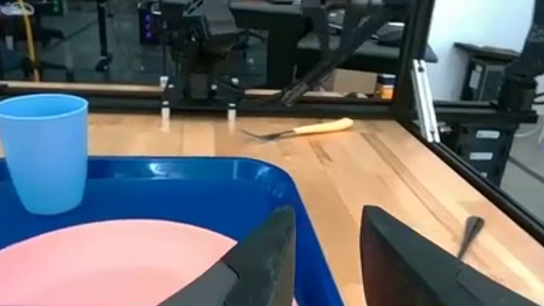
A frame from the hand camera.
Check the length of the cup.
4.7 inches
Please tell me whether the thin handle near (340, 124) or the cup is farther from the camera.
The thin handle
